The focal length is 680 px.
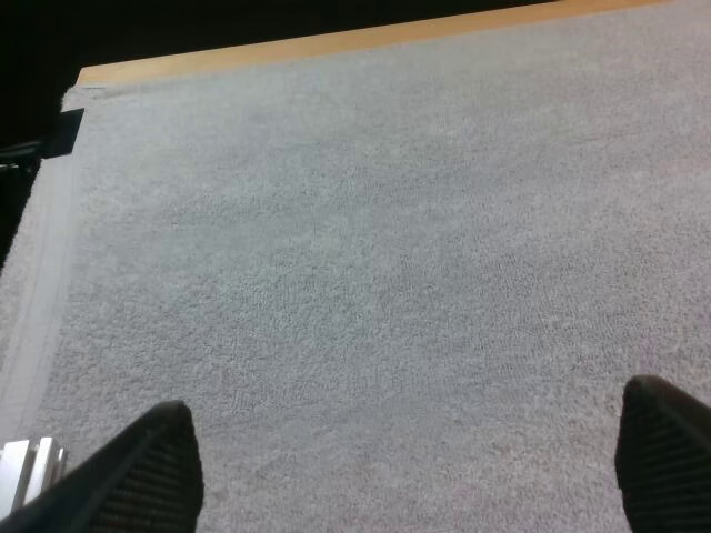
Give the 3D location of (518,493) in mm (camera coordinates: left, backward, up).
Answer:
(-74, -338, -107)

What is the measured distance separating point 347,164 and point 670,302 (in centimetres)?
26.2

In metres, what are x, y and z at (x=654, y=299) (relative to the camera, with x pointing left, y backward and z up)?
(-0.175, -0.419, -0.013)

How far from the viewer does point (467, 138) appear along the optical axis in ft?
1.829

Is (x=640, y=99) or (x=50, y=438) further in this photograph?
(x=640, y=99)

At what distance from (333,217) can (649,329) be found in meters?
0.229

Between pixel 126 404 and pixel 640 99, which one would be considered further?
pixel 640 99

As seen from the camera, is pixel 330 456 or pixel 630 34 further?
pixel 630 34

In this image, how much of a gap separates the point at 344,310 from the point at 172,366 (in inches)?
4.38

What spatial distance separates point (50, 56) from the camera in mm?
762

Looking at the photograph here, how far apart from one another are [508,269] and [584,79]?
252mm

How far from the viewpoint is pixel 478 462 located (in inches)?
13.84

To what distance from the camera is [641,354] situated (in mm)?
390

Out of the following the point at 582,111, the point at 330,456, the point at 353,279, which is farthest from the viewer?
the point at 582,111

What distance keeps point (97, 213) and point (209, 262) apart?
116 millimetres

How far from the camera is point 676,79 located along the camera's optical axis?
23.29 inches

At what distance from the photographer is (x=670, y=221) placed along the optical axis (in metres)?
0.466

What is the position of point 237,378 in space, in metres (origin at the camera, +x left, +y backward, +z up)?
(0.079, -0.404, -0.059)

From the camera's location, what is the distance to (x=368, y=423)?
0.373 metres

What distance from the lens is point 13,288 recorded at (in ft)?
1.561

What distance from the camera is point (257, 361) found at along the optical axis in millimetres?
411

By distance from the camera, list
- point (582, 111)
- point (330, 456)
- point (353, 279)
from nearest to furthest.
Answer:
point (330, 456), point (353, 279), point (582, 111)

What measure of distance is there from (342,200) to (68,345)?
21.5cm
